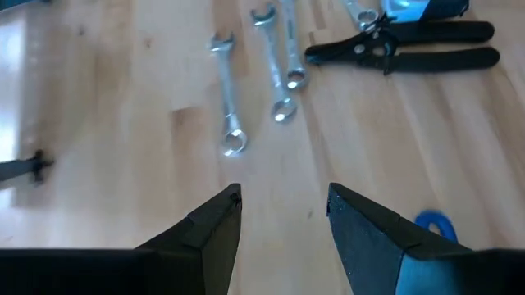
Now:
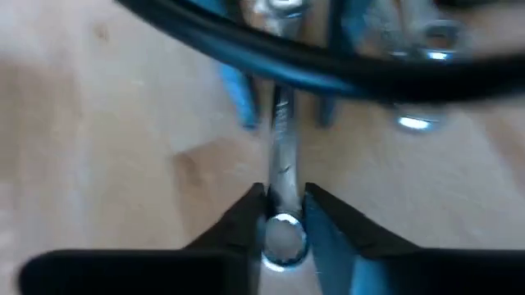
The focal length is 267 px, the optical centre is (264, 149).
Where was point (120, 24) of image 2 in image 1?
[168, 62]
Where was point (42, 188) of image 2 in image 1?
[123, 129]
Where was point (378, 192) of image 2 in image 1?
[253, 148]
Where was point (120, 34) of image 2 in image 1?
[167, 67]
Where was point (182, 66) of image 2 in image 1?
[191, 86]
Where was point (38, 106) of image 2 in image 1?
[126, 94]
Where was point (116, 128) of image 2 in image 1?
[158, 108]
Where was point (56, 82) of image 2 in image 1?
[135, 84]
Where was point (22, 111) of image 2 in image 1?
[119, 95]
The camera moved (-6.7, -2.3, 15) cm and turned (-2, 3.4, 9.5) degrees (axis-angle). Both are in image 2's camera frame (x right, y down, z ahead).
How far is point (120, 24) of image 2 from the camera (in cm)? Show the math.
In image 1: (168, 62)
Lens distortion: small
With the camera's turn undone = (168, 62) rotated by (2, -3.4, -9.5) degrees = (134, 68)
Parallax in y = 68 − 24 = 44 px
Pixels from centre = 68 − 149 = -81 px
Depth = (focal length × move down − pixels from centre × move ahead) ÷ parallax = (267 × (-2.3) − (-81) × 15) ÷ 44 = (-614.1 − (-1215)) ÷ 44 = 600.9 ÷ 44 = 13.7 cm
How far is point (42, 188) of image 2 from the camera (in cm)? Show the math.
In image 1: (123, 129)
Lens distortion: small
With the camera's turn undone = (123, 129) rotated by (2, -3.4, -9.5) degrees = (100, 145)
Parallax in x = 100 − 42 = 58 px
Pixels from centre = 100 − 264 = -164 px
Depth = (focal length × move right − pixels from centre × move ahead) ÷ parallax = (267 × (-6.7) − (-164) × 15) ÷ 58 = (-1788.9 − (-2460)) ÷ 58 = 671.1 ÷ 58 = 11.6 cm
